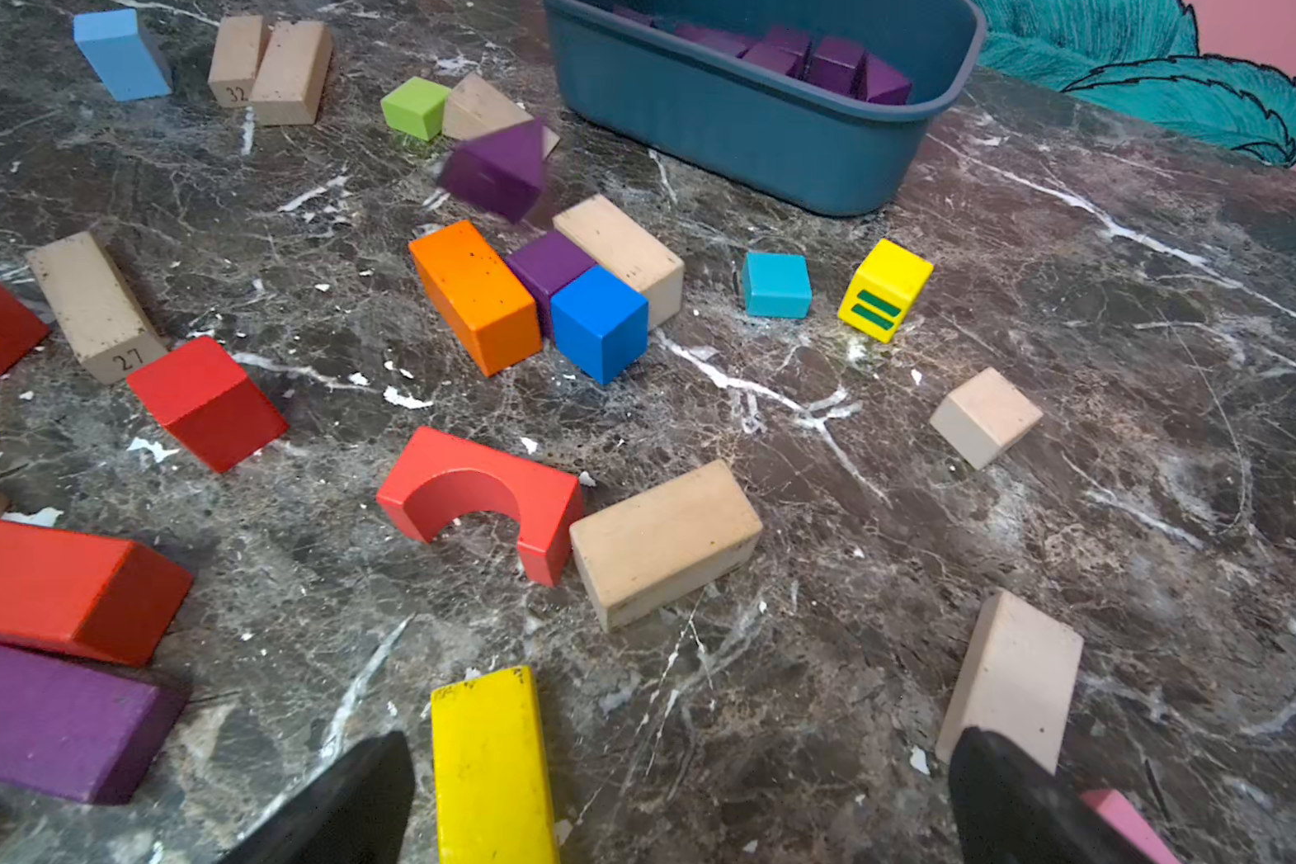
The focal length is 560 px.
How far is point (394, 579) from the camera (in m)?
0.20
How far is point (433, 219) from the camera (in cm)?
29.6
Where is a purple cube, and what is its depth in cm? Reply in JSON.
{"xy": [27, 720], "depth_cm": 15.5}
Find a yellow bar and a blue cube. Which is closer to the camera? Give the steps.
Yellow bar: pixel (489, 754), depth ≈ 16.0 cm
Blue cube: pixel (599, 310), depth ≈ 23.2 cm
Compare the depths: 16.0 < 23.2
Answer: yellow bar
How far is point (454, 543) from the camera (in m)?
0.21
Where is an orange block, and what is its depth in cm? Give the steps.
Location: (478, 294)
Edges: (434, 232), (524, 359)
Apparent size = √((524 - 434)² + (359 - 232)²) = 156 px
Actual size ≈ 6.6 cm
Distance from the camera = focal length · actual size / apparent size = 560 · 6.6 / 156 = 23.7 cm
